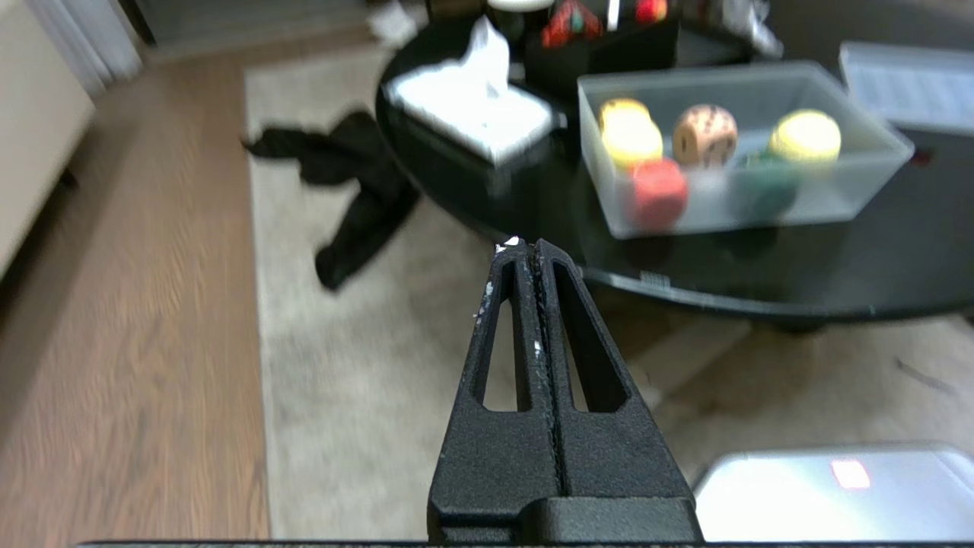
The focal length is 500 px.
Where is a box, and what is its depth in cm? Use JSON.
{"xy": [769, 90], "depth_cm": 54.3}
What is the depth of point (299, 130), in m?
1.33
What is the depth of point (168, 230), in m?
1.17
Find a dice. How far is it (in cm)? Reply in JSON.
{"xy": [705, 134], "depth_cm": 50.2}
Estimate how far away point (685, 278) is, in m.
0.44
